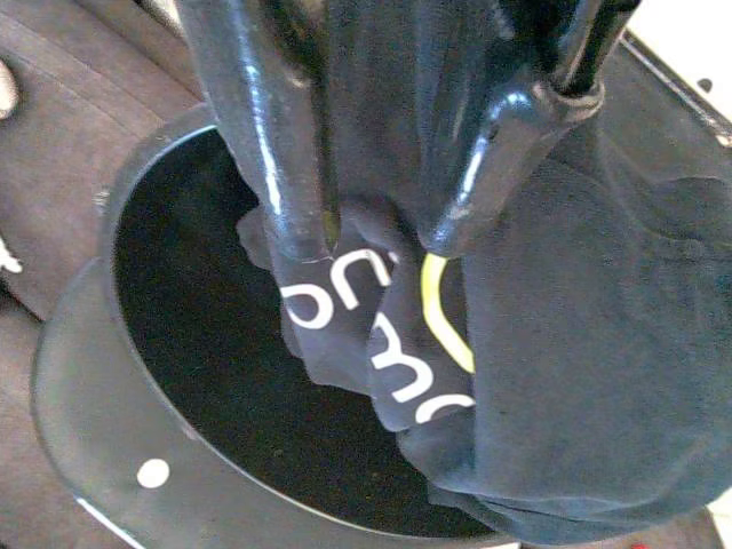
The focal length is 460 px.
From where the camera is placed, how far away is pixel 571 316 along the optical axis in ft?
0.407

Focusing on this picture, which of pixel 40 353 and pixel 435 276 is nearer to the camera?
pixel 435 276

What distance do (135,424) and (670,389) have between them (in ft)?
0.947

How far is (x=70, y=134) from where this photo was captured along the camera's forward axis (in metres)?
0.433

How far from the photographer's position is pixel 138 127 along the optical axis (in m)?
0.448

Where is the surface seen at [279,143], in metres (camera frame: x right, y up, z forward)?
(-0.012, 0.019, 0.062)

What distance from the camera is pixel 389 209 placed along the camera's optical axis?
149 mm

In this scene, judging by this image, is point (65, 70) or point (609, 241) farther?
point (65, 70)

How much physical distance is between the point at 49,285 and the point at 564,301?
565mm

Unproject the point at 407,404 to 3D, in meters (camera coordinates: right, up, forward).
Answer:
(0.016, -0.047, 0.175)

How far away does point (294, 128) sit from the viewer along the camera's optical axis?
60mm

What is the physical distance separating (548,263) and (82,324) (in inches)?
11.43

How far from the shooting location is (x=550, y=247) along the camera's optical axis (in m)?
0.121

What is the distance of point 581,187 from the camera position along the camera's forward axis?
0.399ft

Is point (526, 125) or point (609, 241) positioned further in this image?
point (609, 241)

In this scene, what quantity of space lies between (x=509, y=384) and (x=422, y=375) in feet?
0.130

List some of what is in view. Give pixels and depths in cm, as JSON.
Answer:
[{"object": "dark shirt", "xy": [572, 308], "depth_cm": 12.4}]

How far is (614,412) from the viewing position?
0.431 ft
